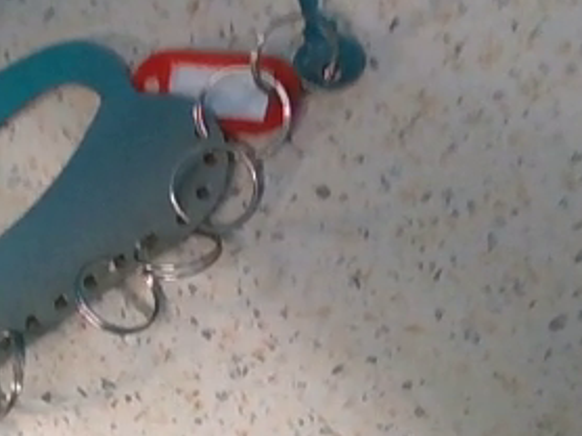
Query: Looking at this photo, what's the depth of point (x=256, y=107)? A rough figure will do.
Result: About 9 in.
Query: Is it point (x=32, y=70) or point (x=495, y=357) that's farther from the camera?
Result: The more distant is point (x=32, y=70).
Query: whether point (x=172, y=22) is farther from the viewer than point (x=541, y=311)
Write 1 for yes and 0 for no.
Result: 1
Query: What distance is there between point (x=256, y=107) and point (x=32, y=70)? A rough figure will do.
Result: About 3 in apart.
Query: Estimate the distance from the camera to point (x=436, y=42). A rough figure will do.
Result: Maybe 9 in.
Query: What depth does the camera see point (x=528, y=225) at? A rough figure will do.
Result: Its depth is about 8 in.
Query: Distance of point (x=436, y=42) relative to point (x=495, y=357)? A rough figure will do.
Result: It comes to 3 in.
